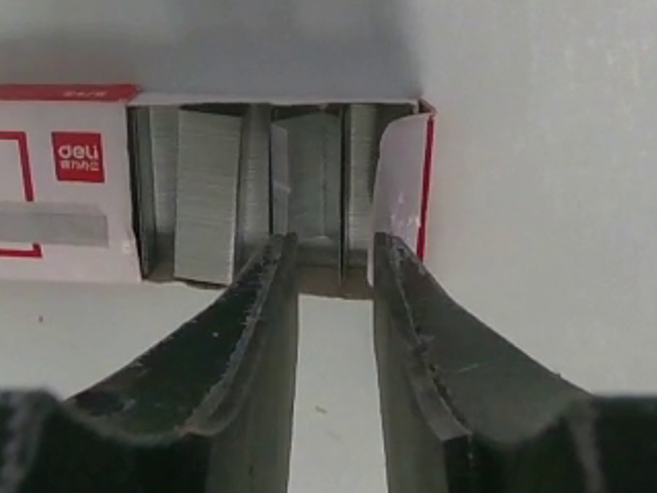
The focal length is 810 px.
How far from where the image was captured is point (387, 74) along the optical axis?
15.2 centimetres

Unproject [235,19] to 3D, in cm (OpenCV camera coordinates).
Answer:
(-1.8, -4.4, 15.2)

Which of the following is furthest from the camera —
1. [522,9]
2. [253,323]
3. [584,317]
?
[584,317]

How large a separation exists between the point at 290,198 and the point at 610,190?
0.063 metres

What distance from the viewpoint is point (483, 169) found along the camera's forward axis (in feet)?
0.519

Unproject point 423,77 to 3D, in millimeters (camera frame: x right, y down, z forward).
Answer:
(18, -33, 152)

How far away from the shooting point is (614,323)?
169 millimetres

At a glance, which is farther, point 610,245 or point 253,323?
point 610,245

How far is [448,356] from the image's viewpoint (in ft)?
0.297

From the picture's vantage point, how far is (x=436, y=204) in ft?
0.531

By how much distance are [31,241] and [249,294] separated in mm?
73

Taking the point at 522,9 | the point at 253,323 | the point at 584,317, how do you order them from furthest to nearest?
the point at 584,317 → the point at 522,9 → the point at 253,323

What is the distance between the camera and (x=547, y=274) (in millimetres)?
166

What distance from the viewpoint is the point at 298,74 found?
155 millimetres

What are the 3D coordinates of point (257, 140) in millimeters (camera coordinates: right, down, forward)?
(-14, -20, 153)

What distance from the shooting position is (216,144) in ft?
0.497

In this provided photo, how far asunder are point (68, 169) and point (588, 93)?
0.101 meters

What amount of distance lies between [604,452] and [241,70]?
0.434 ft

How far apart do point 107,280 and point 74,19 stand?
2.07 inches

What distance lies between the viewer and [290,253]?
13.3 centimetres

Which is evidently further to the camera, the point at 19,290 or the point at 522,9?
the point at 19,290

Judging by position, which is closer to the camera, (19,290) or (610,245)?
(610,245)
